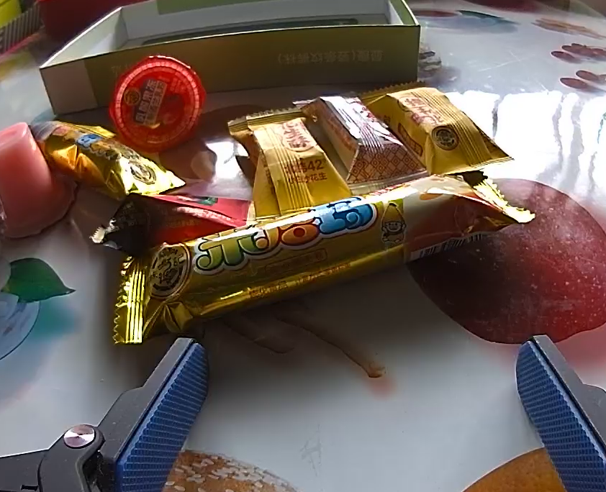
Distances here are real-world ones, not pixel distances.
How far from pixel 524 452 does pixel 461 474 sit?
0.71 inches

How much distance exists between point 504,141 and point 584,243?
74mm

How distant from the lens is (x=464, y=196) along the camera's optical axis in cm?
13.4

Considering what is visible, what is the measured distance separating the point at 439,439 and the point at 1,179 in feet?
0.65

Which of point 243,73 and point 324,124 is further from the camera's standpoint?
point 243,73

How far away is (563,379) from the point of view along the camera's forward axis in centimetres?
8.4

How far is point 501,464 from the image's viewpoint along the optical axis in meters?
0.10

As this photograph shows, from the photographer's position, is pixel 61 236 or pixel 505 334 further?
pixel 61 236

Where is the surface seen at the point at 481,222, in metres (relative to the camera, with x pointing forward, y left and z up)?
(0.136, -0.058, 0.007)

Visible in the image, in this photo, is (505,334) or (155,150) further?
(155,150)

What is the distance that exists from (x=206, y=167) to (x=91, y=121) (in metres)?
0.11

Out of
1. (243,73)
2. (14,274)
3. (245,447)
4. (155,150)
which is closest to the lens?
(245,447)

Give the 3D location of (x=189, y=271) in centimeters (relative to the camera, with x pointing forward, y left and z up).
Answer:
(12.6, 3.3, -0.8)

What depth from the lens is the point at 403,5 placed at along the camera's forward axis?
26.4cm

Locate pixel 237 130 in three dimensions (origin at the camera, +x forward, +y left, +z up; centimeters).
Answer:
(20.6, 3.2, 5.5)

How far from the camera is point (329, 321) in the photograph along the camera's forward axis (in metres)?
0.14

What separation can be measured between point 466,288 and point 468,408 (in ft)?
0.14

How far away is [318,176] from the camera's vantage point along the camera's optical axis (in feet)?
0.53

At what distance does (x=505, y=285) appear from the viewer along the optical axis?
13.7 centimetres

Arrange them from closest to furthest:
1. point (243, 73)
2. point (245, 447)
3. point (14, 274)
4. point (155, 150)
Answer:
1. point (245, 447)
2. point (14, 274)
3. point (155, 150)
4. point (243, 73)

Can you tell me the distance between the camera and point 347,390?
0.12 meters

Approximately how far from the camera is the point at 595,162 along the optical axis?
0.588 feet

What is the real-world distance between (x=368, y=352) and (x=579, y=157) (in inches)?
5.80
